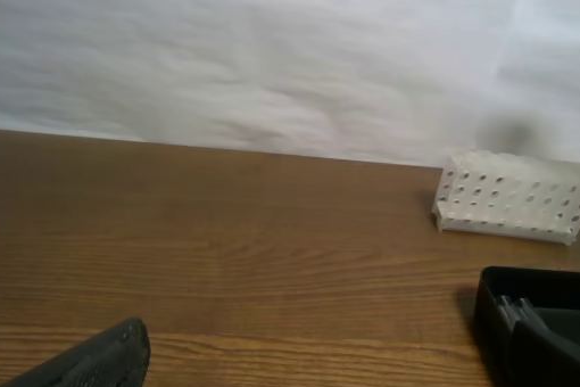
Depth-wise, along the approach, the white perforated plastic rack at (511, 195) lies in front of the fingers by 359 mm.
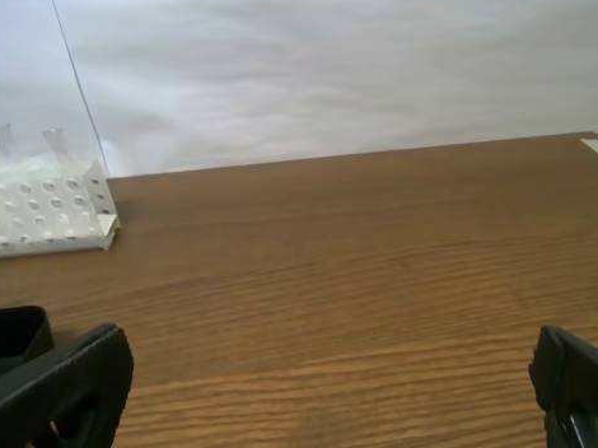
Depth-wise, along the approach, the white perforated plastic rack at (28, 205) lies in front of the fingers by 266 mm.
